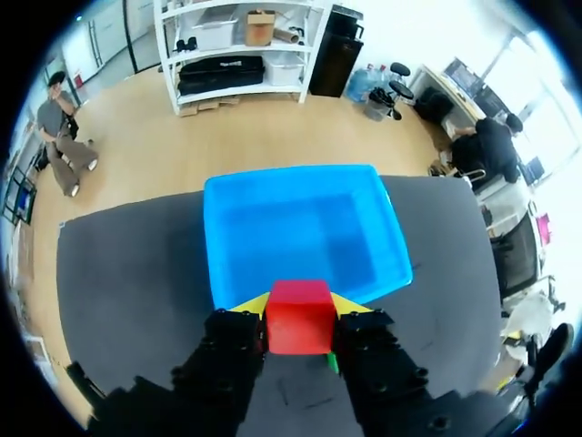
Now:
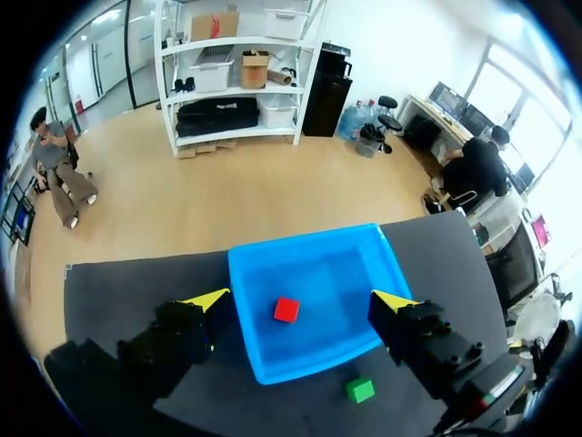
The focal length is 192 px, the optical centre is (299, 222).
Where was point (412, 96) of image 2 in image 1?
[426, 66]
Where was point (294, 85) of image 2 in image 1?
[301, 43]
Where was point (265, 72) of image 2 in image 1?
[271, 30]
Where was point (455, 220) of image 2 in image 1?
[459, 187]
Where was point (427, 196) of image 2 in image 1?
[434, 168]
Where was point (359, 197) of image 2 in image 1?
[364, 158]
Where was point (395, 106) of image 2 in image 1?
[407, 74]
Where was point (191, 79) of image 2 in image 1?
[193, 39]
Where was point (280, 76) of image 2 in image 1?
[287, 34]
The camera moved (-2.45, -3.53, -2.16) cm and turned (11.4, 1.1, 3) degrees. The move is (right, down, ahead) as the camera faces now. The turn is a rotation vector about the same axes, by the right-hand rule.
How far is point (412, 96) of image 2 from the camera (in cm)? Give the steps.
Same point in image 1: (426, 66)
Lens distortion: too large to triangulate
Depth ≈ 168.7 cm
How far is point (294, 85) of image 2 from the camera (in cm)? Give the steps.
Same point in image 1: (301, 43)
Lens distortion: too large to triangulate
Depth ≈ 122.0 cm
